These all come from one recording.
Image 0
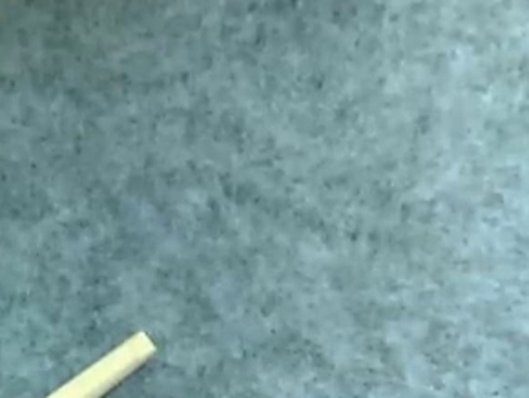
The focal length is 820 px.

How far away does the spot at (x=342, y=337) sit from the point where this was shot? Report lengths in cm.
14.3 centimeters.
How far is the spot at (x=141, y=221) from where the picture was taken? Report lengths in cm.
14.4 centimeters.
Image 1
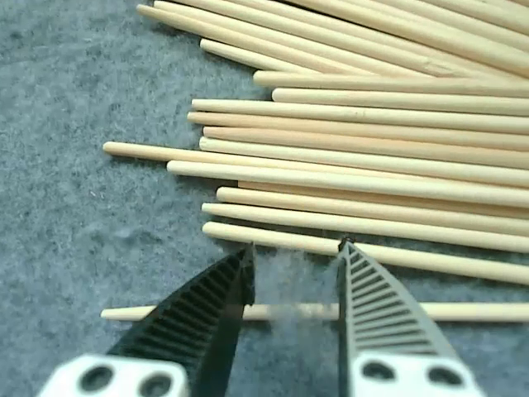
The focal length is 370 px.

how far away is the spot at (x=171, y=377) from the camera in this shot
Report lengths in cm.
7.1 centimeters.
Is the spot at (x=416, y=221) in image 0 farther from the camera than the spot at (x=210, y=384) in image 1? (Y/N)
Y.
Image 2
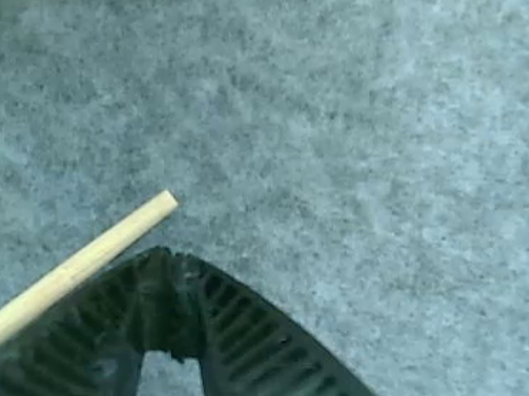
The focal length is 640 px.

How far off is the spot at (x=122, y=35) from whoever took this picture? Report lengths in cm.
14.3 centimeters.
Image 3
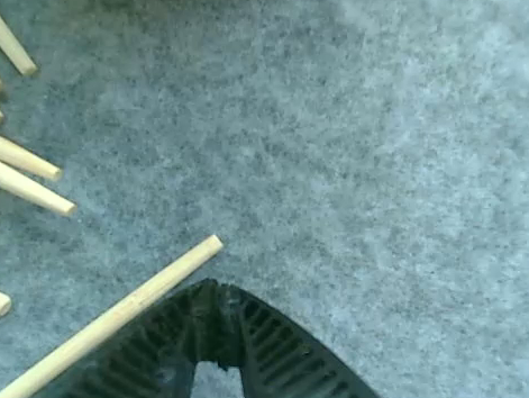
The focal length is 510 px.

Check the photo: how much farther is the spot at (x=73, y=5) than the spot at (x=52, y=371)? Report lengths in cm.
2.2 centimeters.
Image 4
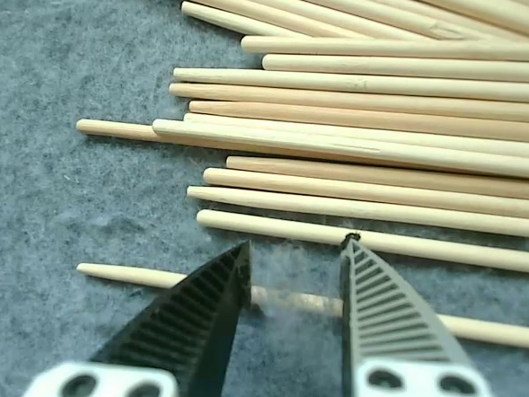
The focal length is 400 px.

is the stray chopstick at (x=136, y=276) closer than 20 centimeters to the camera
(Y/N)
Y.
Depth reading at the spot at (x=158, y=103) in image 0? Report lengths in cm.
15.0 centimeters.
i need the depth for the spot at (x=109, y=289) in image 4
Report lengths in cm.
14.9 centimeters.
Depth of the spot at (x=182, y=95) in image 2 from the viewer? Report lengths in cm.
14.3 centimeters.
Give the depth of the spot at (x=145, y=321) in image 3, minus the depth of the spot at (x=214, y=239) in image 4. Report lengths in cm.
-3.7 centimeters.
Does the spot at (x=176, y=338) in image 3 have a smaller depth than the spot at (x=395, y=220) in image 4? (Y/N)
Y.
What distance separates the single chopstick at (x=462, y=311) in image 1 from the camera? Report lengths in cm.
12.0 centimeters.
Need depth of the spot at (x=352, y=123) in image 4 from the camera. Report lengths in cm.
13.1 centimeters.
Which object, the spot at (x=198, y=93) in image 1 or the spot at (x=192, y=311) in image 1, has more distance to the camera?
The spot at (x=198, y=93) in image 1.
